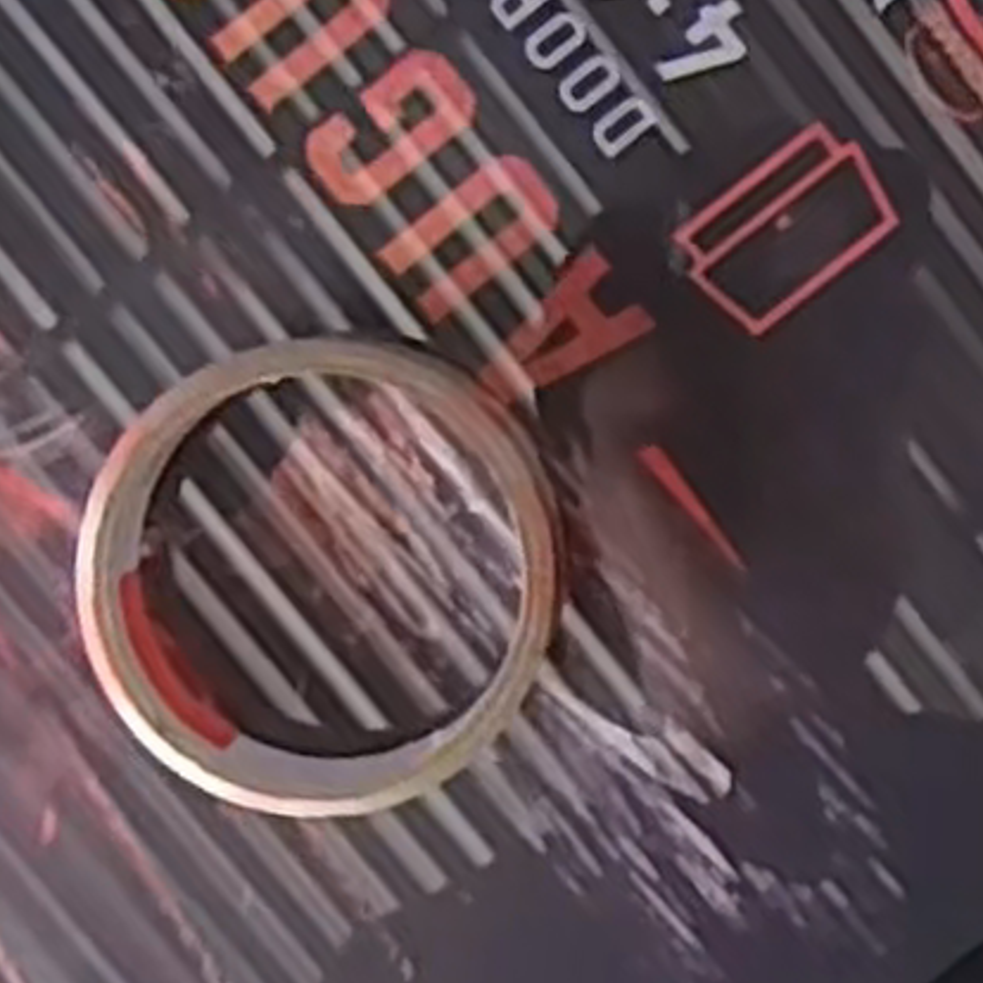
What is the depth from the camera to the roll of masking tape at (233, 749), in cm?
33.9
